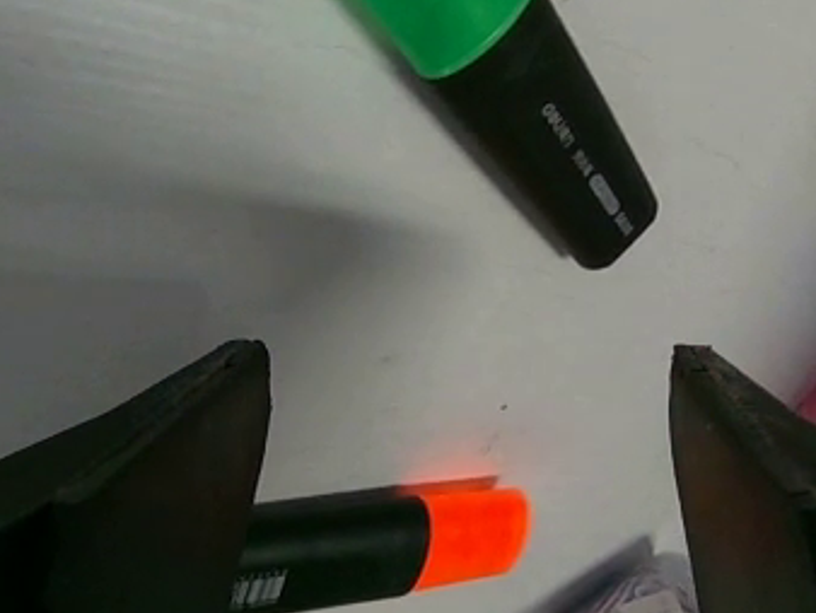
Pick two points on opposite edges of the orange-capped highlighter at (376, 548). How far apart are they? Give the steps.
True size ≈ 2.5 cm
Edge pixels: (368, 492), (384, 597)
Size in the image = √((384 - 368)² + (597 - 492)²) = 106 px
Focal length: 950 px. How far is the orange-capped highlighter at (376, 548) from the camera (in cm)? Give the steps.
Distance = focal length × true size / size in the image = 950 × 2.5 / 106 = 22.4 cm
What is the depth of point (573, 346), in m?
0.24
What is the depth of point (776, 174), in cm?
25.7
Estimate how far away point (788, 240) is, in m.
0.28
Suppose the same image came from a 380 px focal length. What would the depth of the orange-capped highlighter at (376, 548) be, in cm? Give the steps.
Distance = focal length × true size / size in the image = 380 × 2.5 / 106 = 9.0 cm
